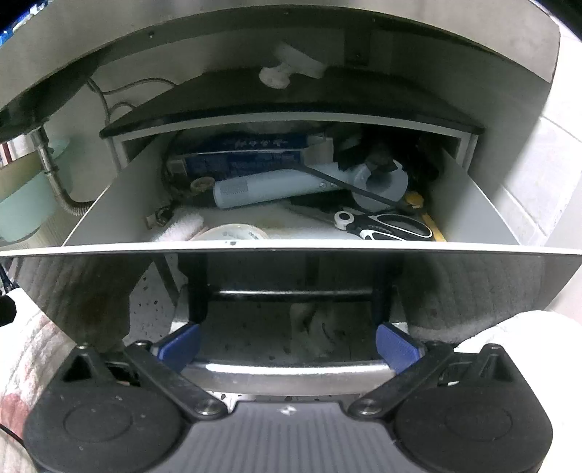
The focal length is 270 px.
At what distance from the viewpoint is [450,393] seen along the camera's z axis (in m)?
0.06

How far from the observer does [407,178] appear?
1.066ft

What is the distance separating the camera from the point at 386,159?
30.0 cm

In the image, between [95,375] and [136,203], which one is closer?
[95,375]

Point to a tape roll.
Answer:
(233,233)

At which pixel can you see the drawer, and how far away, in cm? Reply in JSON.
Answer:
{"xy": [109, 204], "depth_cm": 24.8}

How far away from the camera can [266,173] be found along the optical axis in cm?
32.9

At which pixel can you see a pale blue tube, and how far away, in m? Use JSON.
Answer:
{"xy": [269, 187], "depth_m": 0.327}

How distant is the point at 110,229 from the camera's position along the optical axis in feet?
0.82

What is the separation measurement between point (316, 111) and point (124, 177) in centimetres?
23.5

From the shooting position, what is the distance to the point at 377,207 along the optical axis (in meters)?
0.34

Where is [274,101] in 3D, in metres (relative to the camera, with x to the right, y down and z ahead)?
(-0.019, -0.173, 0.252)

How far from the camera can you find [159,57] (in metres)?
0.41

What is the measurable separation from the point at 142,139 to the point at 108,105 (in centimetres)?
38.4

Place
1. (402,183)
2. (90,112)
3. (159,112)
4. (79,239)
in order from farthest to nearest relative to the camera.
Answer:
(90,112), (402,183), (159,112), (79,239)

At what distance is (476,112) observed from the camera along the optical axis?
26.9cm

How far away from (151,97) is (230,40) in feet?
0.75

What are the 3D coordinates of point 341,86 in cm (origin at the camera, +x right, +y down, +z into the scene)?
(7.0, -24.7, 31.6)

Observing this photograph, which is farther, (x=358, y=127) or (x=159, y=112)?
(x=358, y=127)
